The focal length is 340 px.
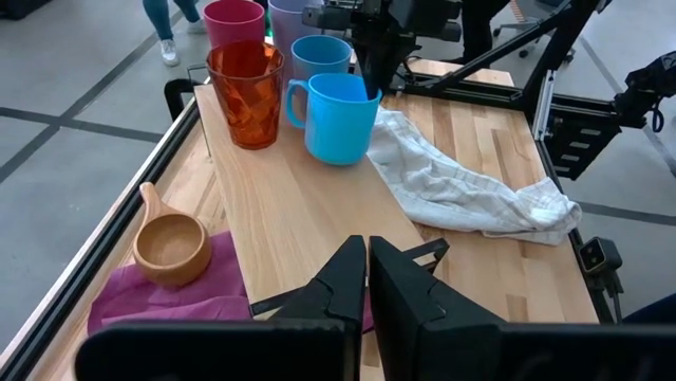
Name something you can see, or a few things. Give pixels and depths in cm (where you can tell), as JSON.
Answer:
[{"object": "lavender tumbler", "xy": [290, 16], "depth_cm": 44.8}, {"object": "tan handled cup", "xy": [169, 249], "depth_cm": 48.5}, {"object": "orange-red tumbler", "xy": [245, 94], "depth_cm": 38.6}, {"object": "magenta tumbler", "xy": [235, 21]}, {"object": "smaller blue cup", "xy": [320, 55]}]

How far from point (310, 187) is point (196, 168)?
310 mm

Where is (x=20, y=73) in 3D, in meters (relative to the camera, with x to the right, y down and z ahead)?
(-2.128, -0.797, 2.256)

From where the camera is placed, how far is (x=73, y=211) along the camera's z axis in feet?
5.10

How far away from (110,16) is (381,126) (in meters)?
3.35

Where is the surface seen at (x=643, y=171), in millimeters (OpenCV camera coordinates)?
(1858, -132, 2071)

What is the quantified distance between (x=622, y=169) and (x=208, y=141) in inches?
98.23

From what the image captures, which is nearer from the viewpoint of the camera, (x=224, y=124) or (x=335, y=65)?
(x=335, y=65)

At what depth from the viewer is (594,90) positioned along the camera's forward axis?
98.08 inches

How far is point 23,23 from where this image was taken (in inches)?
105.71

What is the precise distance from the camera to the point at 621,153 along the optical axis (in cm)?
217.5

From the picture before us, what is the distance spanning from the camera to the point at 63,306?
440 millimetres

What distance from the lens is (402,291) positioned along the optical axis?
6.9 cm

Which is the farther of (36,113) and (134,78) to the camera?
(134,78)

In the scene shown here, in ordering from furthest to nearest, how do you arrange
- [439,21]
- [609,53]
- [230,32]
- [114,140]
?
1. [609,53]
2. [114,140]
3. [230,32]
4. [439,21]

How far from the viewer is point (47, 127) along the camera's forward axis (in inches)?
75.90

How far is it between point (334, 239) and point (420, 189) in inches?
11.50

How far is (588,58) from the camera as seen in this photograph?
9.252 feet
